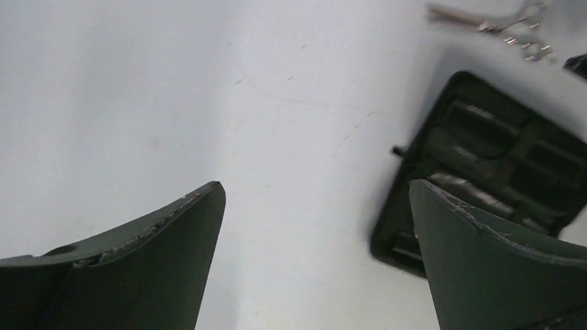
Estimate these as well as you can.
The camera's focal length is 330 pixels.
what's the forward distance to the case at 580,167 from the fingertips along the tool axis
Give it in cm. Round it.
14cm.
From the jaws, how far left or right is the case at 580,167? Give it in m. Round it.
Right: 0.29m.
